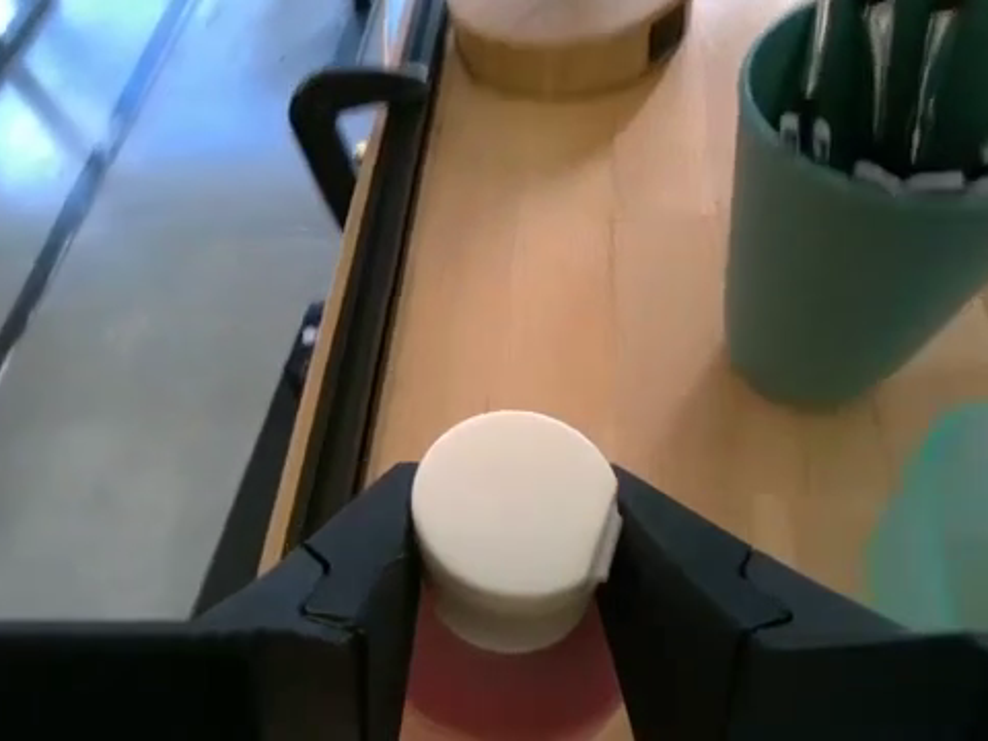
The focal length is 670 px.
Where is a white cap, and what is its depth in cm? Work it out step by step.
Pixel: (513, 490)
Edges: (516, 412), (516, 651)
Size in the image = 651 − 412 = 239 px
Actual size ≈ 3.1 cm
Depth = focal length × actual size / size in the image = 670 × 3.1 / 239 = 8.7 cm
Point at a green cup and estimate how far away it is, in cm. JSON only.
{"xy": [861, 260], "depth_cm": 16.8}
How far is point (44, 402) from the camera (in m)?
1.478
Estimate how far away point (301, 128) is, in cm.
37.9
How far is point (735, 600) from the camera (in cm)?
6.3
